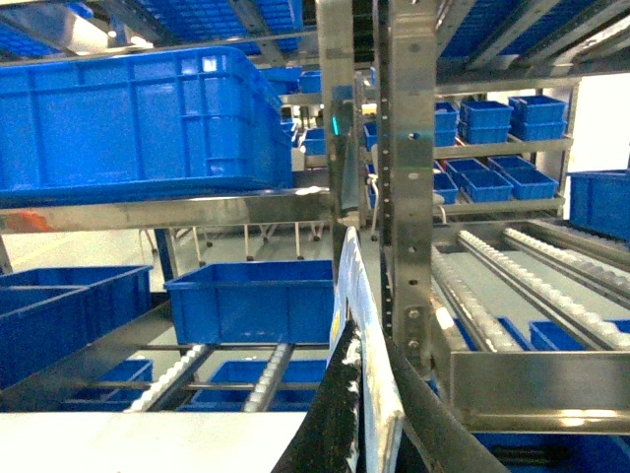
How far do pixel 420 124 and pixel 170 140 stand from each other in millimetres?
304

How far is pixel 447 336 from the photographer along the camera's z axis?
509 mm

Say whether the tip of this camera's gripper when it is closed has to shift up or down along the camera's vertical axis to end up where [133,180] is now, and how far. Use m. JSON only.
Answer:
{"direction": "up", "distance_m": 0.103}

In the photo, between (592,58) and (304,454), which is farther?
(592,58)

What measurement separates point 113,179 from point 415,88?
1.264 feet

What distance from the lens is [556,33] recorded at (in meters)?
0.875

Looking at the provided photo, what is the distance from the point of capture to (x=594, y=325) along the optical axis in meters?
0.567

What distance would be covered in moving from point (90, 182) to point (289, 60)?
0.713 metres

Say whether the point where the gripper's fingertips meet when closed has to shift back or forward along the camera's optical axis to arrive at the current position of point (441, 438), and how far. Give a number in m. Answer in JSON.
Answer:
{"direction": "back", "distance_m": 0.037}

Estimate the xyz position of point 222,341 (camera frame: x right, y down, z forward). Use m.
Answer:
(-0.272, 0.256, 1.059)

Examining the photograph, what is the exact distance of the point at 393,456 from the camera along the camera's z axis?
72 millimetres

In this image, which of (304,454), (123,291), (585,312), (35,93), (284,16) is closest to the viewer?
(304,454)

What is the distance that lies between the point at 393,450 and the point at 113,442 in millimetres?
646

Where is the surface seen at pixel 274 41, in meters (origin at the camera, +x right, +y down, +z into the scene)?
(-0.121, -0.486, 0.939)

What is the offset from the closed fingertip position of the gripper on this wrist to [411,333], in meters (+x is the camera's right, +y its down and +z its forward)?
(0.117, 0.105, 0.475)

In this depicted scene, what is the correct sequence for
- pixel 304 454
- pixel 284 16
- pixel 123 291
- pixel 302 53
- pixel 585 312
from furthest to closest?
pixel 123 291 > pixel 302 53 > pixel 284 16 > pixel 585 312 > pixel 304 454

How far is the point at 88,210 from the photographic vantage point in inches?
19.81

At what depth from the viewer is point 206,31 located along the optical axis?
35.39 inches

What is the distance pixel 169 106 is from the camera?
473 mm

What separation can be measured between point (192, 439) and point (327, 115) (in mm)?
487

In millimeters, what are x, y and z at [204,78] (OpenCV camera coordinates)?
(-142, -198, 466)

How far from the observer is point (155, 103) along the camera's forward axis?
18.64 inches

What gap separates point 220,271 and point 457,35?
95.1 cm

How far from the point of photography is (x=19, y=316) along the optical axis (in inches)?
32.88

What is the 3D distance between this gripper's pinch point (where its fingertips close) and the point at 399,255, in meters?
0.453

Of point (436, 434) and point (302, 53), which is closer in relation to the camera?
point (436, 434)

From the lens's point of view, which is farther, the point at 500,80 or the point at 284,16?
the point at 500,80
